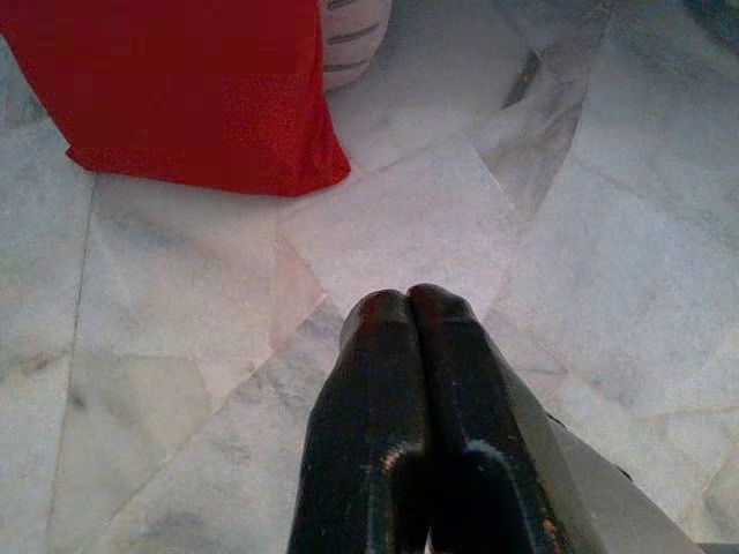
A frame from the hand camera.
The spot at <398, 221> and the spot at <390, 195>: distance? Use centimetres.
around 3.9 centimetres

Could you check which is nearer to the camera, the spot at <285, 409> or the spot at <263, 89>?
the spot at <263, 89>

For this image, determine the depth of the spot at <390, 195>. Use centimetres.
around 67.5 centimetres

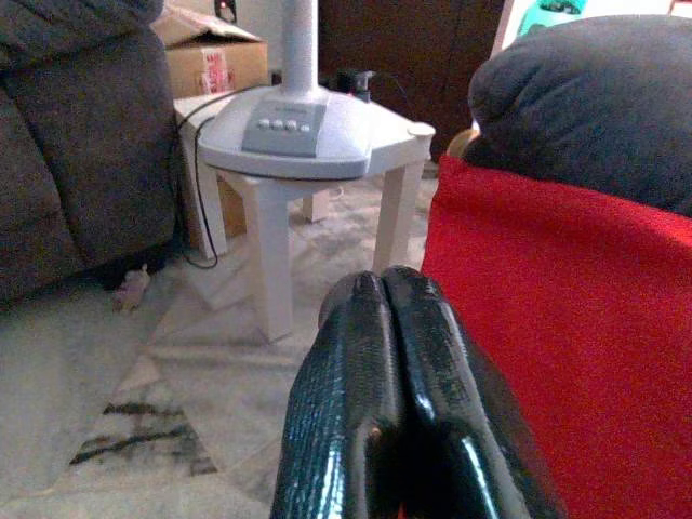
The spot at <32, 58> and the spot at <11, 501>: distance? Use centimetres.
around 59.7 centimetres

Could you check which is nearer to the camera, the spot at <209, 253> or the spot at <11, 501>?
the spot at <11, 501>

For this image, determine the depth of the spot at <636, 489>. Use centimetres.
around 25.0 centimetres

